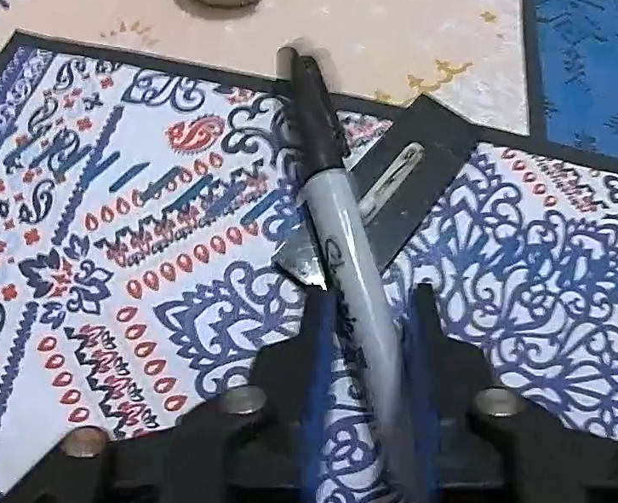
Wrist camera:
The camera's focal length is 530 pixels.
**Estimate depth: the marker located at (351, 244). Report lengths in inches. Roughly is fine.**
Approximately 5 inches.

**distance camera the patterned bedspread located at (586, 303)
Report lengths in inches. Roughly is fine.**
Approximately 5 inches.

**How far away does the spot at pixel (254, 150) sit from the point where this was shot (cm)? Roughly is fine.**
Approximately 14 centimeters.

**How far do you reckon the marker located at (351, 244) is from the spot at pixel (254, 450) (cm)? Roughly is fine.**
Approximately 6 centimeters.

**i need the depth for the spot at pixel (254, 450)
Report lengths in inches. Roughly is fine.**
Approximately 3 inches.

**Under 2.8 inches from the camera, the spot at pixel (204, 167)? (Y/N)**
N.

